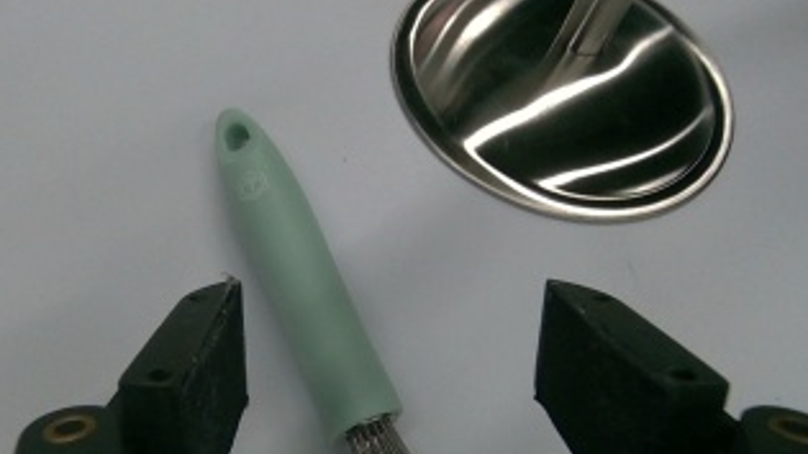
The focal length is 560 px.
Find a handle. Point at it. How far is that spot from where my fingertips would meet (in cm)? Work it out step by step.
Where the fingertips would meet: at (381, 327), depth ~ 11.4 cm
Handle: at (283, 239), depth ~ 17.1 cm
Forward = object depth - fingertip depth = 17.1 - 11.4 = 5.7 cm
Right of the fingertips ~ -2.5 cm
Down from the fingertips ~ -2.3 cm
Straight-line distance = sqrt(forward**2 + right**2 + down**2) = sqrt(5.7**2 + (-2.5)**2 + (-2.3)**2) = 6.6 cm
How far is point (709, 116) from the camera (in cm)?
23.1
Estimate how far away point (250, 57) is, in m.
0.232
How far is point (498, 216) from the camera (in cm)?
20.8
